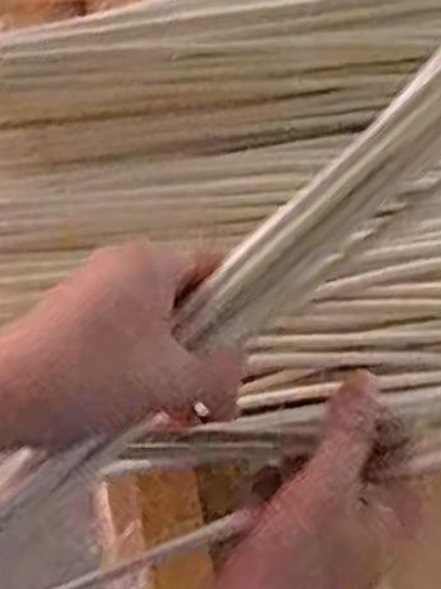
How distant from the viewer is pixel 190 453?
1.540ft

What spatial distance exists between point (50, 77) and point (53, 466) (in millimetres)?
251

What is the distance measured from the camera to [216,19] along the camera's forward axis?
22.68 inches

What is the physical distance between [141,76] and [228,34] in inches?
2.38

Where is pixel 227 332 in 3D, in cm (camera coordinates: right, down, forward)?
(0.4, 1.7, 43.0)

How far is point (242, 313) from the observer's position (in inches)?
16.85

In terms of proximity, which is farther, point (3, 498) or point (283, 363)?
point (283, 363)

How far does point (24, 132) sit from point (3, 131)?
14 mm

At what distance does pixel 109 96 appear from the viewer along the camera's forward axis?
1.940 ft

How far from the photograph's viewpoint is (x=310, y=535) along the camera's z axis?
401mm

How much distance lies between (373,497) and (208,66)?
30.0cm

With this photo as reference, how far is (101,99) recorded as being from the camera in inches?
23.30

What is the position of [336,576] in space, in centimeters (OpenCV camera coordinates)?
(4.9, 11.7, 39.9)

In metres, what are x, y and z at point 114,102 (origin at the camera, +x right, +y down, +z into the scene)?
(-0.066, -0.122, 0.595)

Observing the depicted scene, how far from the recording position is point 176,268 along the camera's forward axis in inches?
16.39

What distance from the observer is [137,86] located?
0.589 meters

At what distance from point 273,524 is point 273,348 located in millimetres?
159

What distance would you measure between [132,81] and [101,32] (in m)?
0.035

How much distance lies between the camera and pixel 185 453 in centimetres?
46.9
